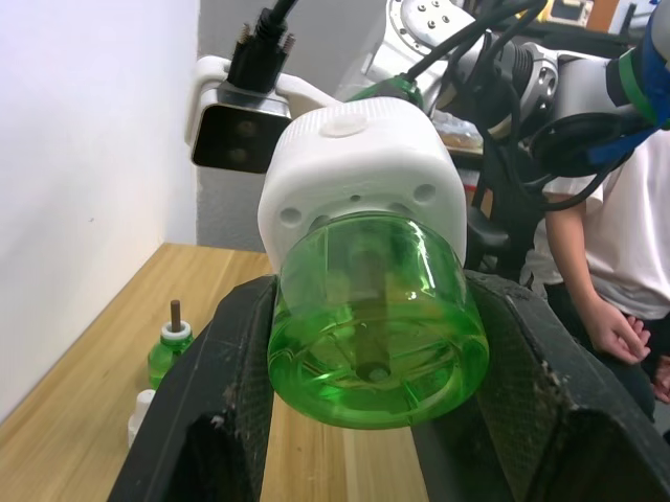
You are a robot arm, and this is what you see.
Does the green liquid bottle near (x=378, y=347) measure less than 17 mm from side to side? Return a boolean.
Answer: false
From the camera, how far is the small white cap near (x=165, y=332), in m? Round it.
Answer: approximately 0.32 m
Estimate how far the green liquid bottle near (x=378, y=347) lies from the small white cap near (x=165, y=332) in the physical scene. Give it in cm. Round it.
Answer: approximately 29 cm
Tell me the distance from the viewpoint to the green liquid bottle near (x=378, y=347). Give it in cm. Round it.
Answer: approximately 7 cm
